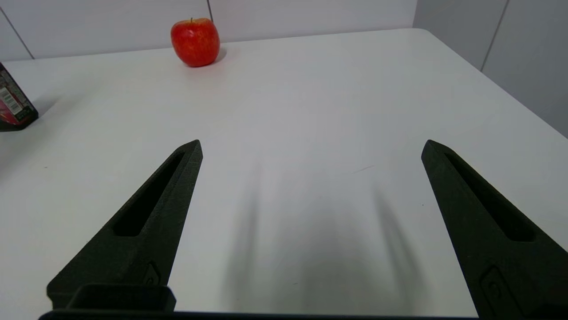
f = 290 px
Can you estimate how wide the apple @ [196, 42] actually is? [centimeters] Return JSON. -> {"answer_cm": 7.5}
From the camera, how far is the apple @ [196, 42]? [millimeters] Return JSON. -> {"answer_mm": 451}
